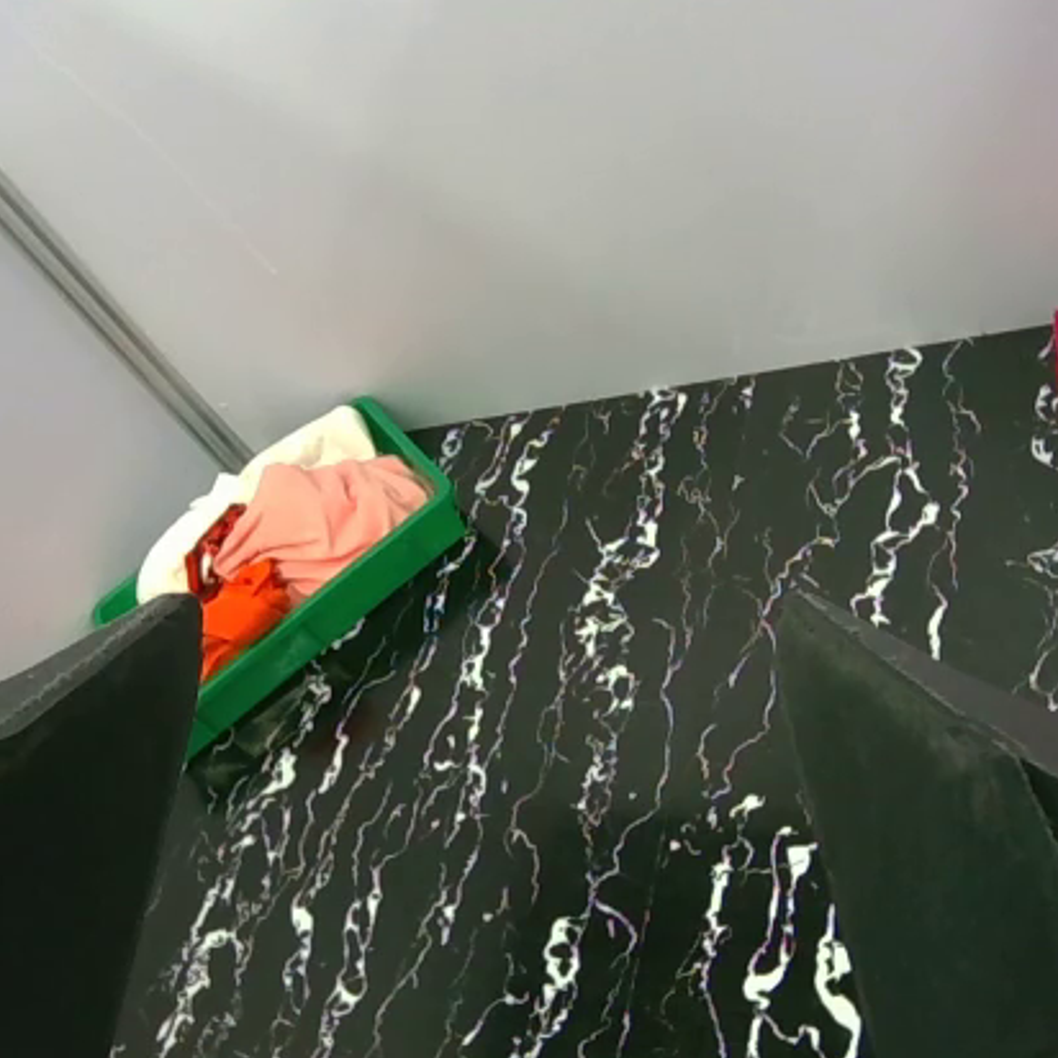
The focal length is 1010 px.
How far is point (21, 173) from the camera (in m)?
0.971
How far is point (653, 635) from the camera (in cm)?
76.6
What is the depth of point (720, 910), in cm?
60.3
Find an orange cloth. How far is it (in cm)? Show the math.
Position in the image: (312, 520)
Endpoints: (247, 564), (382, 457)
Span in pixels = √((382 − 247)² + (564 − 457)²) = 172 px
Physical span ≈ 16.6 cm
Depth = focal length × physical span / span in pixels = 1010 × 16.6 / 172 = 97.5 cm
